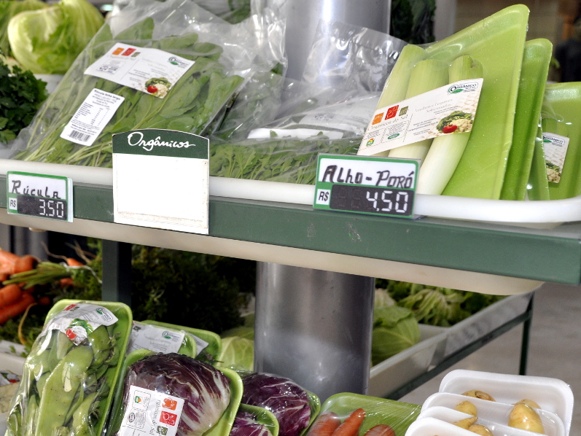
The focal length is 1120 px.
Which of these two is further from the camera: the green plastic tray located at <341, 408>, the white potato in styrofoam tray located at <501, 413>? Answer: The green plastic tray
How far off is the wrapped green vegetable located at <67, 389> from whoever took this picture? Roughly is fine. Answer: 117 cm
